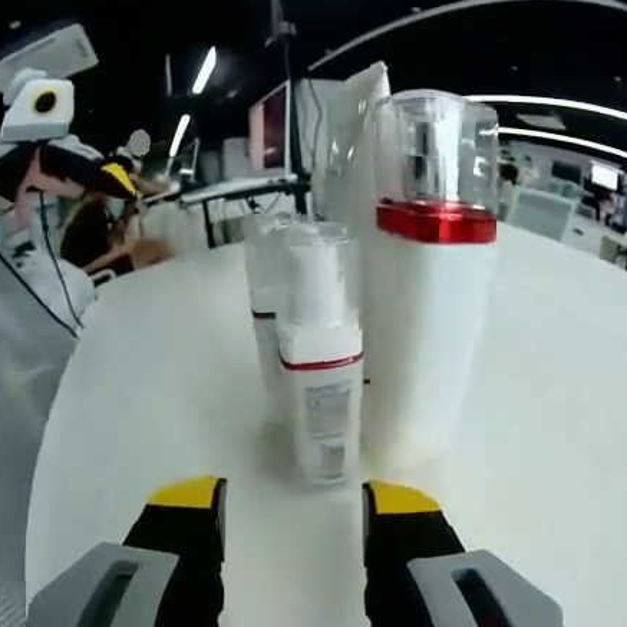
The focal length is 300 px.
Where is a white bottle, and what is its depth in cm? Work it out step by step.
Pixel: (322, 350)
Edge pixels: (281, 356), (362, 349)
Span in the image = √((362 − 281)² + (356 − 349)²) = 81 px
Real span ≈ 2.6 cm
Depth = focal length × real span ÷ span in the image = 300 × 2.6 ÷ 81 = 9.6 cm
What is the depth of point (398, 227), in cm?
9.0
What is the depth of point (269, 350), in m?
0.140
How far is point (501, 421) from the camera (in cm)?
16.3
